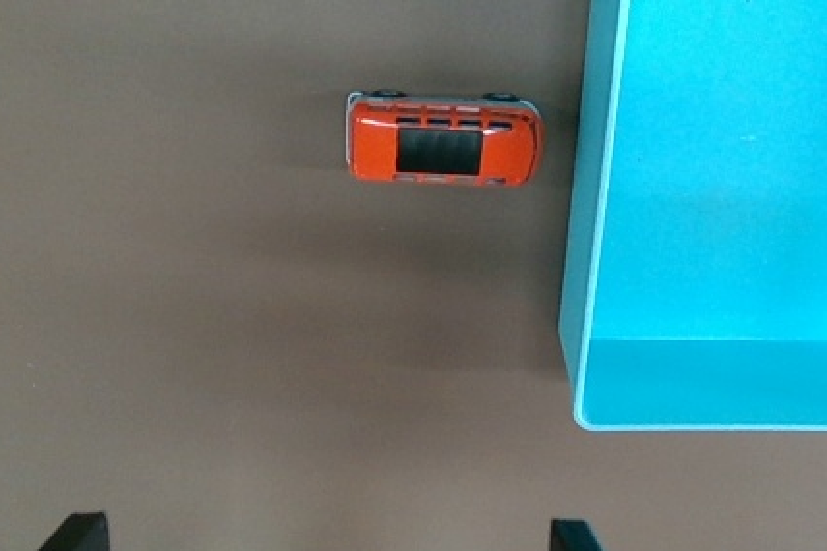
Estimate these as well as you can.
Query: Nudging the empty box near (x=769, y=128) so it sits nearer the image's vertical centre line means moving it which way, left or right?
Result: Left.
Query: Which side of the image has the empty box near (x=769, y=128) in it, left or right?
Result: Right.
